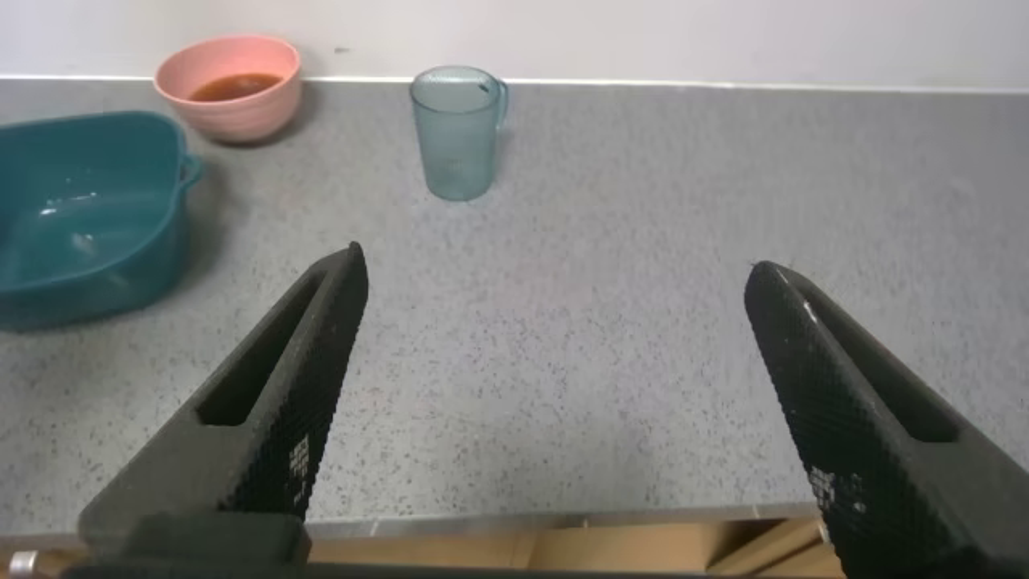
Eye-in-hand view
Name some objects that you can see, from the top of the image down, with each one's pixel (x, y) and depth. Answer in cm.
clear blue cup: [460, 111], 52.7 cm
pink bowl: [259, 116], 54.6 cm
teal plastic basin: [94, 221], 50.2 cm

